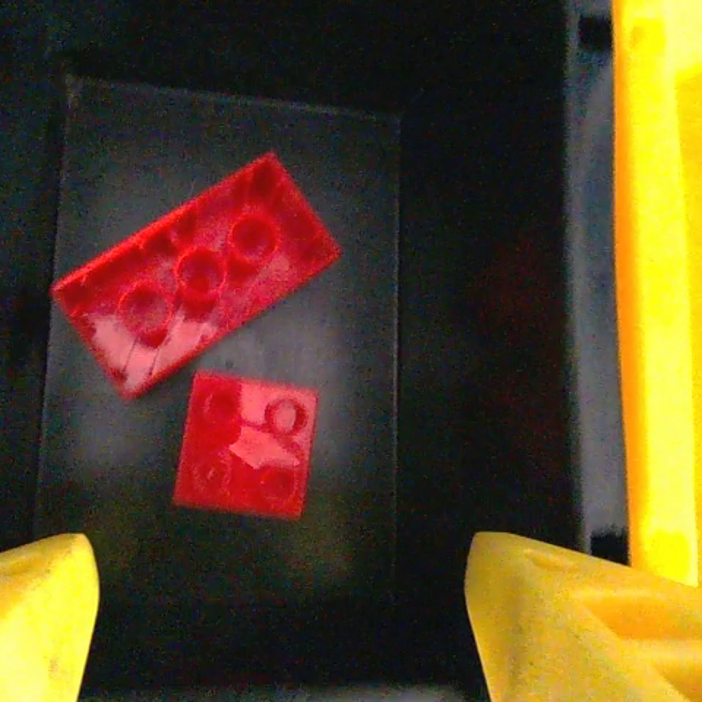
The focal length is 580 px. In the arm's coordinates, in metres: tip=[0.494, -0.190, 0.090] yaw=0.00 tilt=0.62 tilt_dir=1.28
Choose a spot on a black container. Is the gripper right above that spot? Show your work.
Black container: pixel (492, 293)
Where the gripper would land: (235, 513)
Gap right in the picture ≈ 0.047 m
Gap up in the picture ≈ 0.049 m
Picture right, in the arm's axes = (cos(yaw), sin(yaw)) = (cos(0.00), sin(0.00)) = (1.000, 0.000)
Picture up, in the arm's axes = (-sin(yaw), cos(yaw)) = (0.000, 1.000)
Move = gap right * picture right + gap up * picture up = 0.047 * (1.000, 0.000) + 0.049 * (0.000, 1.000) = (0.047, 0.049) m
Goal = tip + move = (0.494, -0.190) + (0.047, 0.049) = (0.541, -0.141) m
Length of the move = sqrt(0.047^2 + 0.049^2) = 0.068 m
Lined up (within 0.02 m)? 0.068 >= 0.02, so no
